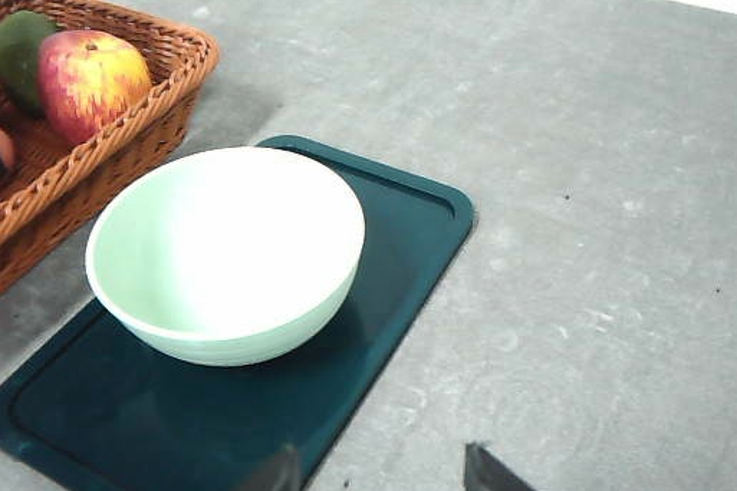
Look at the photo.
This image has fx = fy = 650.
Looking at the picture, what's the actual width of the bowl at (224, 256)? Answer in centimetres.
13 cm
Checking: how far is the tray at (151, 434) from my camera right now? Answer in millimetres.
315 mm
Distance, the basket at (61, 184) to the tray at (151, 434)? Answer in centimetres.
15 cm
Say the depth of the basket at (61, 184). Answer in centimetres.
35 cm
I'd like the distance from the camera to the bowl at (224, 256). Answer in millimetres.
366 mm
